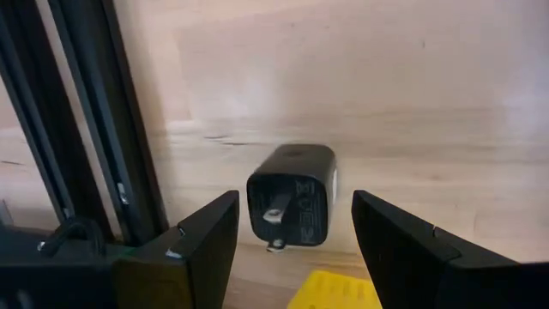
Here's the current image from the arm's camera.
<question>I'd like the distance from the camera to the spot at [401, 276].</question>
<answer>approx. 2.9 inches</answer>
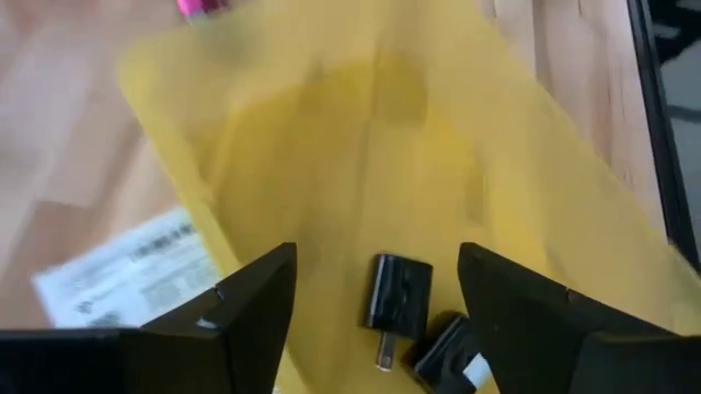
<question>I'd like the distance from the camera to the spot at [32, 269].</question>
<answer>approx. 7.4 inches</answer>
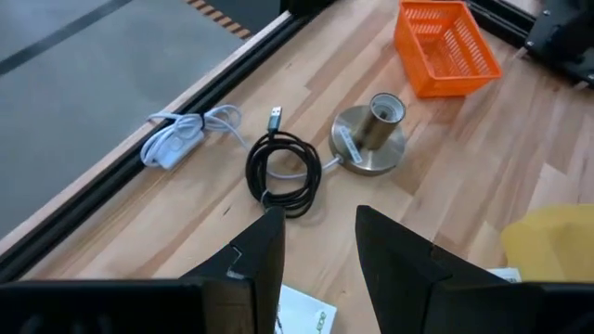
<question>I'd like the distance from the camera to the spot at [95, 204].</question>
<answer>approx. 12.5 inches</answer>
